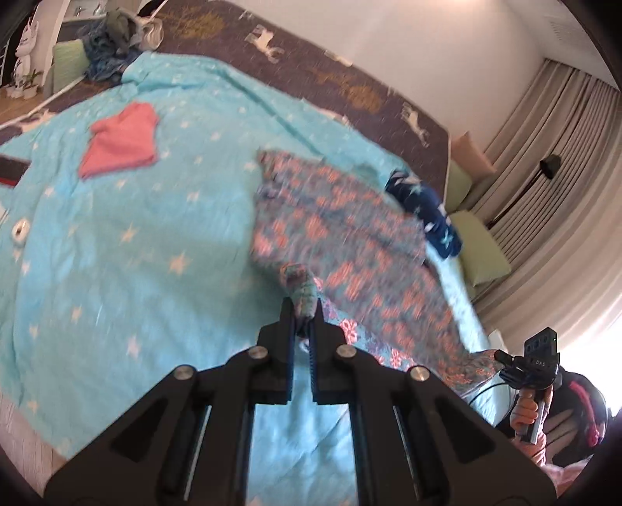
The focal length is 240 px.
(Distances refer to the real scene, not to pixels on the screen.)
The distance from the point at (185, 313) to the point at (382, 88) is 146.6 cm.
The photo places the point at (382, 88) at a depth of 111.8 cm.
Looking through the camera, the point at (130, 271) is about 21.2 cm away.
